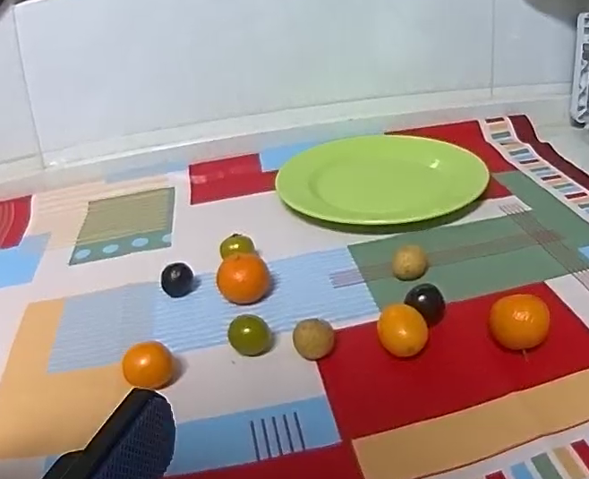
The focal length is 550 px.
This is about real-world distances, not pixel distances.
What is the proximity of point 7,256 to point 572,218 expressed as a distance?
0.58 metres

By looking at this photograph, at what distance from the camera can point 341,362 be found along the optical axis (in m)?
0.35

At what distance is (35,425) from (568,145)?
65.8cm

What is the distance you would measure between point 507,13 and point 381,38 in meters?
0.17

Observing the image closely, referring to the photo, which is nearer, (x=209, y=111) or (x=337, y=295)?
(x=337, y=295)

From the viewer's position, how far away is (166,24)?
58.8cm

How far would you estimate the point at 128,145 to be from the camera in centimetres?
64.8

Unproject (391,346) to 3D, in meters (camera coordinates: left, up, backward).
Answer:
(-0.060, -0.068, -0.341)

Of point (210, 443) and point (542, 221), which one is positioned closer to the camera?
point (210, 443)

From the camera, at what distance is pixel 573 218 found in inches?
18.81

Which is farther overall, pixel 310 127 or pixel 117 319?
pixel 310 127

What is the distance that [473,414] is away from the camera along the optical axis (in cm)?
29.8

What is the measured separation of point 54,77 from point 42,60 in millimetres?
26

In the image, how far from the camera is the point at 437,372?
0.33 metres

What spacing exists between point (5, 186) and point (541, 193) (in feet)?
2.06

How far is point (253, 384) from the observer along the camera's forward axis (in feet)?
1.13

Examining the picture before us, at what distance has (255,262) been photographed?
41.8 centimetres

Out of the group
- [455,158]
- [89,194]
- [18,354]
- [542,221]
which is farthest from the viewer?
[89,194]

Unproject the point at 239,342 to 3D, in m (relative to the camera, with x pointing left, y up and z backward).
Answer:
(0.038, -0.068, -0.363)

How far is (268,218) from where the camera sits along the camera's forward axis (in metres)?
0.55

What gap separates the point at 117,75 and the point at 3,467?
0.45 metres

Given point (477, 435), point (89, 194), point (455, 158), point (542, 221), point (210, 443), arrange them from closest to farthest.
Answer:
point (477, 435), point (210, 443), point (542, 221), point (455, 158), point (89, 194)

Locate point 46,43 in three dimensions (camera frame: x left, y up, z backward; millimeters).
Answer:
(300, 222, -574)
